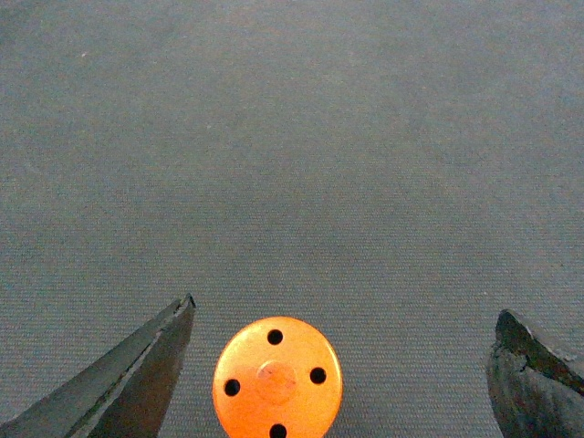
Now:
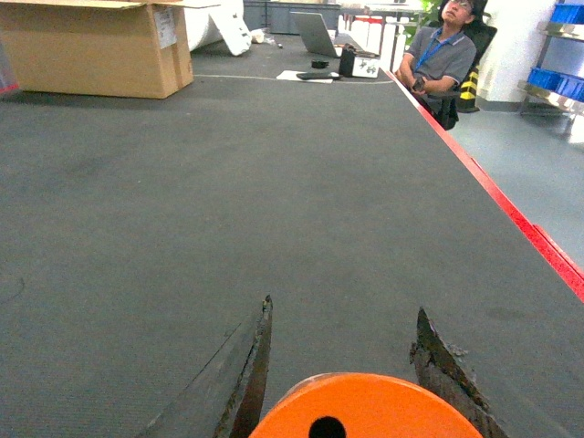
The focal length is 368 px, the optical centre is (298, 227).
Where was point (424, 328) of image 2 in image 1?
on the gripper
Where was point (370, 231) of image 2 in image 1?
[505, 136]
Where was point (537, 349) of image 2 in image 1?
out of view
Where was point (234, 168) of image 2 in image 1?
[250, 18]
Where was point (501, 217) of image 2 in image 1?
out of view
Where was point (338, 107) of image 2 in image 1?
out of view
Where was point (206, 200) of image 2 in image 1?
[212, 86]
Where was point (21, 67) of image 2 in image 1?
out of view
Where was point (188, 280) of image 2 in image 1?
[204, 266]
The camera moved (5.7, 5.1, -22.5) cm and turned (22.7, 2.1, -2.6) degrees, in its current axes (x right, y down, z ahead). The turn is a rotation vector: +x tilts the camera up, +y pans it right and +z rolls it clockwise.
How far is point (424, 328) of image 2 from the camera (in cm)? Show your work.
Match in image 1: it moves with the camera, so can't triangulate
Depth by eye ≈ 9.6 cm
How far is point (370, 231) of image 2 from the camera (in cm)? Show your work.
Match in image 1: (505, 136)
Lens distortion: small
With the camera's turn undone = (505, 136) rotated by (-22.7, -2.1, 2.6) degrees = (486, 293)
Parallax in x = 486 - 370 = 116 px
Pixels from centre = 486 - 298 = 188 px
Depth = (focal length * move right - pixels from centre * move ahead) / parallax = (368 * 5.7 - 188 * (-22.5)) / 116 = (2097.6 - (-4230)) / 116 = 6327.6 / 116 = 54.5 cm
